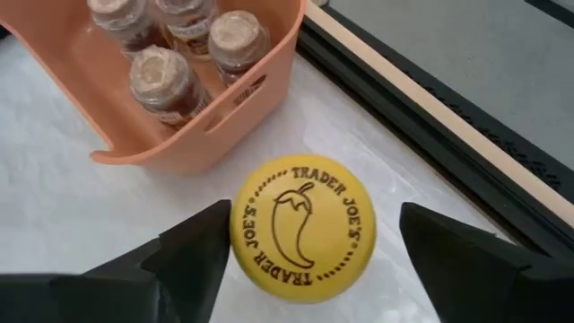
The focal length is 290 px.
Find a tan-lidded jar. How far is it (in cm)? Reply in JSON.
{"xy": [166, 88], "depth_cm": 17.0}
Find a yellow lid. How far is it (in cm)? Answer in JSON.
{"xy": [303, 229], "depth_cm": 8.9}
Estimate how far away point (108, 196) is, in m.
0.21
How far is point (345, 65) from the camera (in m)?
0.22
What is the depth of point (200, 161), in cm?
18.0
